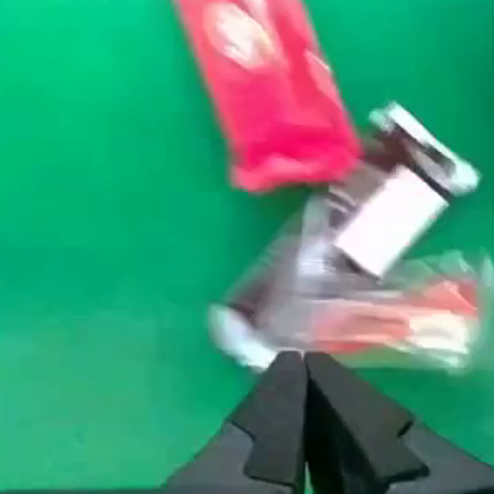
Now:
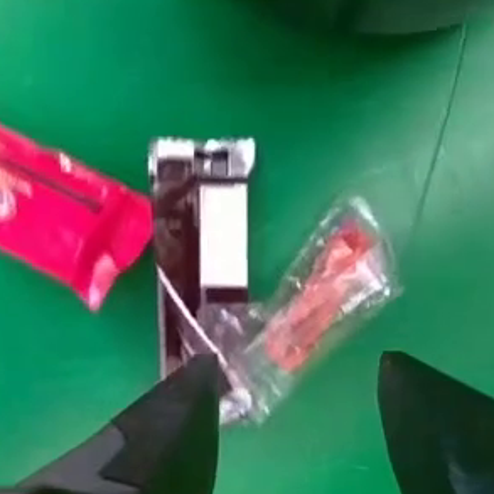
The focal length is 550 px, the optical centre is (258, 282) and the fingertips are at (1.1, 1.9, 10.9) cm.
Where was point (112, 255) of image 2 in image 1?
[291, 160]
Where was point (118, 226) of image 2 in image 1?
[316, 145]
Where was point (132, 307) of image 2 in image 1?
[264, 215]
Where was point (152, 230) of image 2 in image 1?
[345, 170]
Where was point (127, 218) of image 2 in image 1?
[328, 143]
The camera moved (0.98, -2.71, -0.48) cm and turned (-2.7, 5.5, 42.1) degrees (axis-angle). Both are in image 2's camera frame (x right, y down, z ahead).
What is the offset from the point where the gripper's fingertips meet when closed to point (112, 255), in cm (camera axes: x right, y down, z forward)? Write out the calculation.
In image 1: (291, 160)
Lens distortion: small
With the camera's turn undone = (291, 160) rotated by (2.7, -5.5, -42.1) degrees = (142, 162)
Shift in y = 162 - 255 = -93 px
Pixels from centre = 162 - 282 = -120 px
Depth = (focal length * move down - pixels from centre * move ahead) / shift = (550 * (-2.71) - (-120) * (-0.48)) / (-93) = (-1490.5 - 57.6) / (-93) = -1548.1 / (-93) = 16.6 cm
Right of the camera = (x - centre x) * depth / focal length = (112 - 258) * 16.6 / 550 = -4.4 cm
Down from the camera = (y - centre y) * depth / focal length = (255 - 282) * 16.6 / 550 = -0.8 cm
Offset = (right, down, depth) - fingertips = (-4.4, -0.8, 16.6) - (1.1, 1.9, 10.9) = (-5.5, -2.7, 5.7) cm
Between the fingers? no
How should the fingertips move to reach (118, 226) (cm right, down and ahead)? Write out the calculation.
In image 1: (316, 145)
Lens distortion: small
With the camera's turn undone = (316, 145) rotated by (2.7, -5.5, -42.1) degrees = (150, 134)
Shift in y = 134 - 226 = -92 px
Pixels from centre = 134 - 282 = -148 px
Depth = (focal length * move down - pixels from centre * move ahead) / shift = (550 * (-2.71) - (-148) * (-0.48)) / (-92) = (-1490.5 - 71.04) / (-92) = -1561.54 / (-92) = 17.0 cm
Right of the camera = (x - centre x) * depth / focal length = (118 - 258) * 17.0 / 550 = -4.3 cm
Down from the camera = (y - centre y) * depth / focal length = (226 - 282) * 17.0 / 550 = -1.7 cm
Offset = (right, down, depth) - fingertips = (-4.3, -1.7, 17.0) - (1.1, 1.9, 10.9) = (-5.4, -3.6, 6.1) cm
Between the fingers? no
